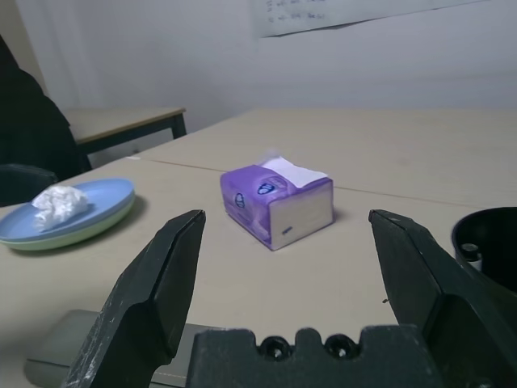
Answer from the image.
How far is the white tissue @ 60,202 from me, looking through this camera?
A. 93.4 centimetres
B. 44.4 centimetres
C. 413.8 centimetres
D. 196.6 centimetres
B
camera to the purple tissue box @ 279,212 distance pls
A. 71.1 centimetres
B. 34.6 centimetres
B
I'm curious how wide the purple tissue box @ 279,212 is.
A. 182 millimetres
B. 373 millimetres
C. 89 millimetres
C
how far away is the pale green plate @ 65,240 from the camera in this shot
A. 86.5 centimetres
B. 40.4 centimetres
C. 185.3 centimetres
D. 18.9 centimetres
B
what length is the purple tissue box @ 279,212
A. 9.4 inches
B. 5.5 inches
B
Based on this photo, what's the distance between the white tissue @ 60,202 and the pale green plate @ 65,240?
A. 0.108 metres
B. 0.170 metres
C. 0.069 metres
C
